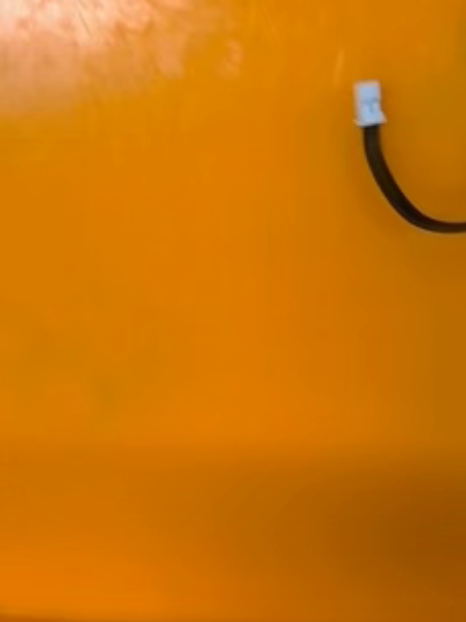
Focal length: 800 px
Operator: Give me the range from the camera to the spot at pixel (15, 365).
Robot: Close to 197mm.
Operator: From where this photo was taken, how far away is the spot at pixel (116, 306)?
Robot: The spot at pixel (116, 306) sits about 191mm away.
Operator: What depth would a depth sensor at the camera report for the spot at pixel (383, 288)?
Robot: Estimated at 186mm.
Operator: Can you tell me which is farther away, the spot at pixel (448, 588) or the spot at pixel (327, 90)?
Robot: The spot at pixel (448, 588) is the more distant one.
